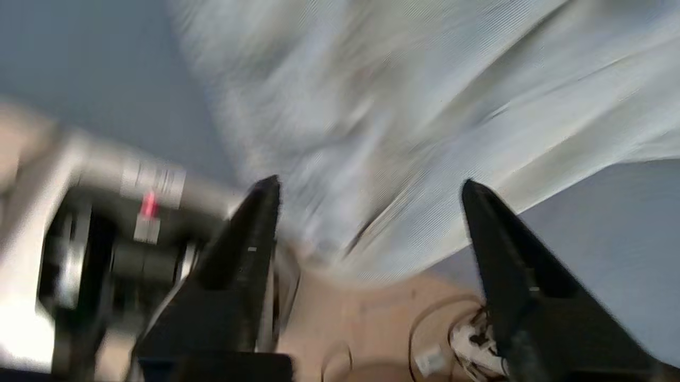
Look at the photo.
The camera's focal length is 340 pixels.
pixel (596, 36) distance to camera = 25.3 centimeters
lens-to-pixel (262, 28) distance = 24.9 centimeters
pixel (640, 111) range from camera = 27.8 centimeters
